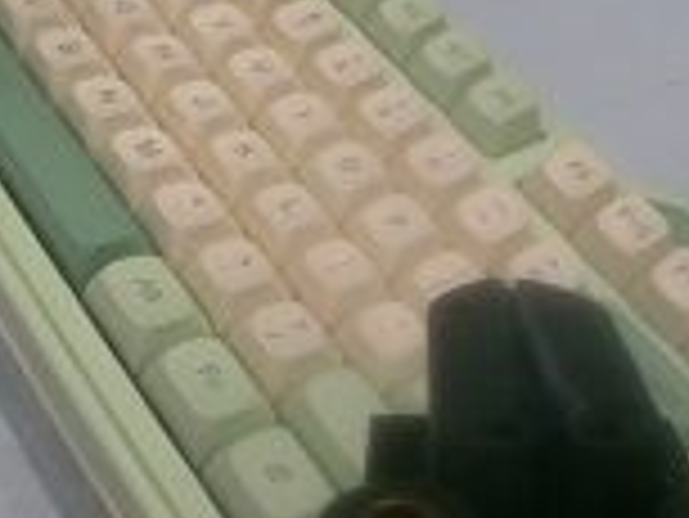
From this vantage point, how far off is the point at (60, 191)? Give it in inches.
Roughly 8.3 inches
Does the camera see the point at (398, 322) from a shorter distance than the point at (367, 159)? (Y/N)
Y
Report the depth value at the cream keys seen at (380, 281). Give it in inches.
Roughly 8.1 inches
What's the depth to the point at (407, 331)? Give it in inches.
Roughly 7.8 inches
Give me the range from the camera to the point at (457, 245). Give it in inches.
Roughly 8.6 inches
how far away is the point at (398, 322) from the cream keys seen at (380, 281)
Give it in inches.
Roughly 0.5 inches
